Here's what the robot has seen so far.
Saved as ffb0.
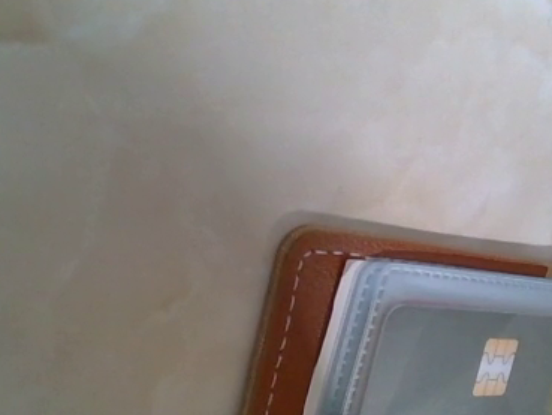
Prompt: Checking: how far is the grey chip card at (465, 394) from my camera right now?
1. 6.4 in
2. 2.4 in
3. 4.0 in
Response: 3

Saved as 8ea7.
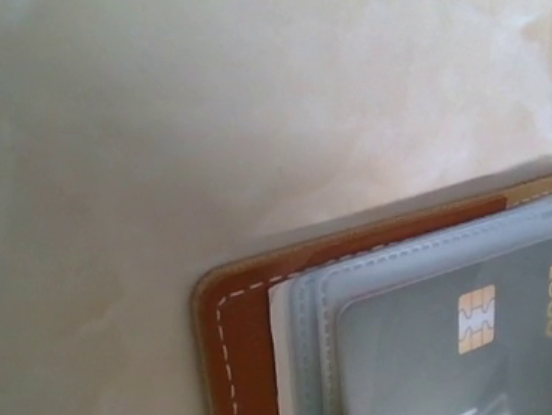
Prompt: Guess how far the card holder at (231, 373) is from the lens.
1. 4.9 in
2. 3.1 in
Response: 2

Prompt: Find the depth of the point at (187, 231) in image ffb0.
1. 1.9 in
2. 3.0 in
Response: 2

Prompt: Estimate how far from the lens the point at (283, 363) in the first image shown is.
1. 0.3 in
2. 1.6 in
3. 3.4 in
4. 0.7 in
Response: 3

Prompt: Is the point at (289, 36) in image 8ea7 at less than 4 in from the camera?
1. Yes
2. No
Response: 1

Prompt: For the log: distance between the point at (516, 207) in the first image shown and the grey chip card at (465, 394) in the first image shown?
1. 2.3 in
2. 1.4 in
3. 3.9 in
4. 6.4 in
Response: 2

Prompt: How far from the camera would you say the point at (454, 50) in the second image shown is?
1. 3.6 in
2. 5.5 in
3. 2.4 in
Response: 1

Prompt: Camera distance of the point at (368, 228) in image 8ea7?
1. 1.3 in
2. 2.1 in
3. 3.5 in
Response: 3

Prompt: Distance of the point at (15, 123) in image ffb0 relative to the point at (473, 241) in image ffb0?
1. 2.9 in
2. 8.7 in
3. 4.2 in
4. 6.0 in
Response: 1

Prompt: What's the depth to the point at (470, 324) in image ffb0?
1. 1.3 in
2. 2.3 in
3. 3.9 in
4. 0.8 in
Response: 3

